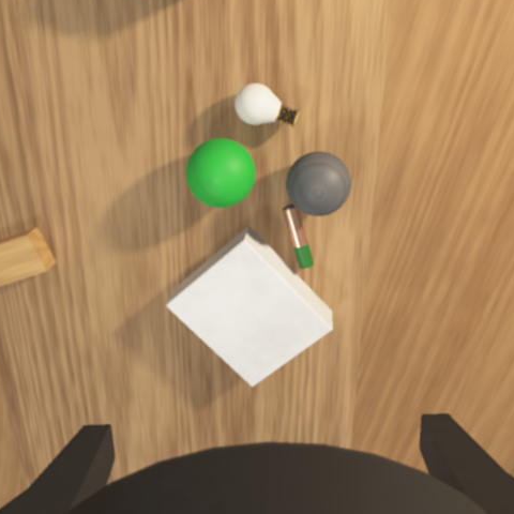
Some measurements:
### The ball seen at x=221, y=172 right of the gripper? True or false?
false

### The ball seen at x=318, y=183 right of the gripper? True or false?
true

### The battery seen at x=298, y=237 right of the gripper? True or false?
true

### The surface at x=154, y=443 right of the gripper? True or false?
false

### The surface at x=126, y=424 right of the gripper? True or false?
false

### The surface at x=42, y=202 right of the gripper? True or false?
false

